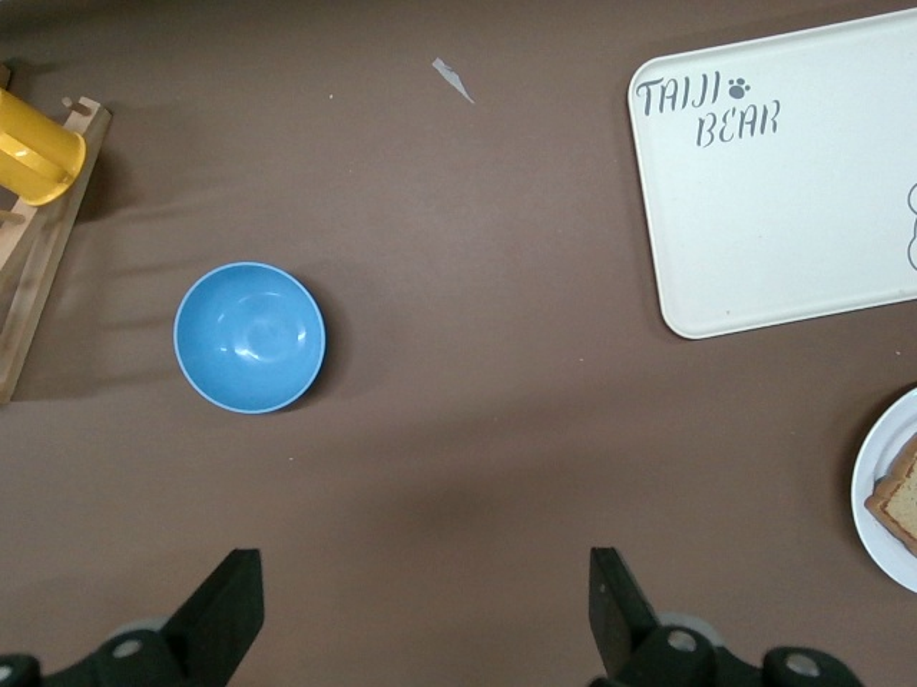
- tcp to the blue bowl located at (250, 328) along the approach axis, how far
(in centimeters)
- 36.4 cm in the pointing direction.
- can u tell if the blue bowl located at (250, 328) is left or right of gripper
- I'd say left.
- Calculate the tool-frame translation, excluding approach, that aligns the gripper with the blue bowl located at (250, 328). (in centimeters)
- Go 19.2 cm left and 5.1 cm up.
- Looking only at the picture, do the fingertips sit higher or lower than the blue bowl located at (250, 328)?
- The fingertips are lower in the picture.
